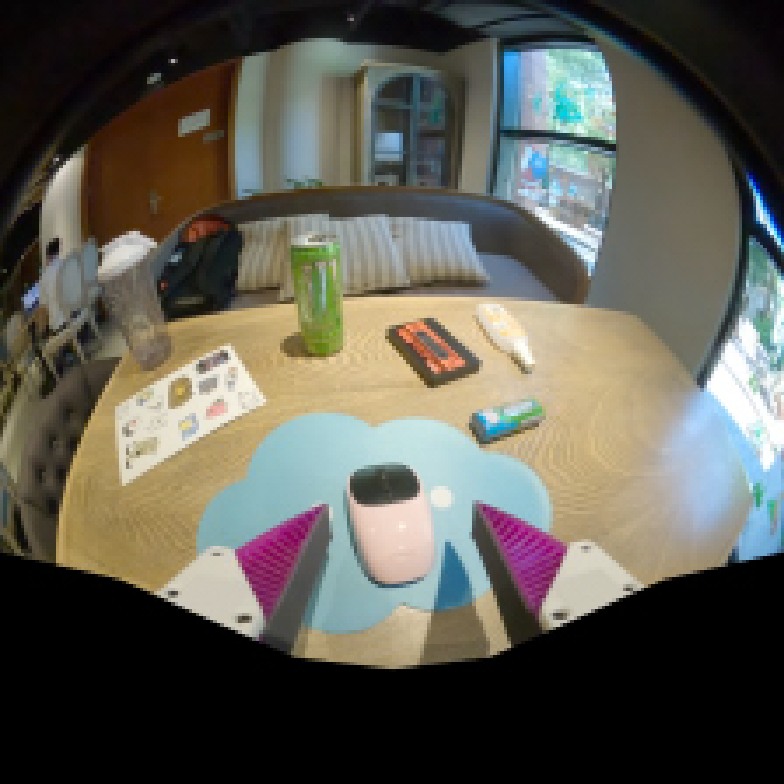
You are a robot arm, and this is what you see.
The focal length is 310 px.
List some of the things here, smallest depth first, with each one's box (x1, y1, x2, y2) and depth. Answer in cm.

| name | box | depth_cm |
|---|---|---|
| pink computer mouse | [346, 466, 434, 584] | 20.7 |
| blue cloud-shaped mat | [196, 413, 553, 634] | 27.5 |
| green battery-shaped pack | [469, 399, 546, 444] | 29.8 |
| green drink can | [290, 231, 343, 357] | 31.3 |
| white sticker sheet | [116, 346, 266, 486] | 33.8 |
| white glue bottle | [476, 304, 536, 371] | 44.3 |
| black backpack | [158, 217, 242, 322] | 92.3 |
| striped pillow | [280, 214, 410, 301] | 103.0 |
| striped pillow | [388, 217, 490, 287] | 108.1 |
| striped pillow | [234, 214, 329, 290] | 109.2 |
| gray sofa | [150, 186, 588, 308] | 126.1 |

